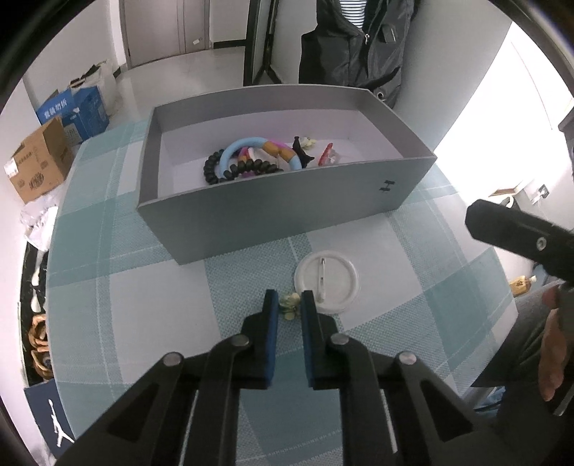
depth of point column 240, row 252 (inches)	5.4
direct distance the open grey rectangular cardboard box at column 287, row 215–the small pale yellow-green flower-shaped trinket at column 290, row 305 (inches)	2.0
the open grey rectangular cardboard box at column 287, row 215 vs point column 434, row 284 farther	point column 434, row 284
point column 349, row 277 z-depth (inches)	5.5
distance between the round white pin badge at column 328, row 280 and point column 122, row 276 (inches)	5.4
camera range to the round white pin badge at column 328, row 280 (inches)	5.3
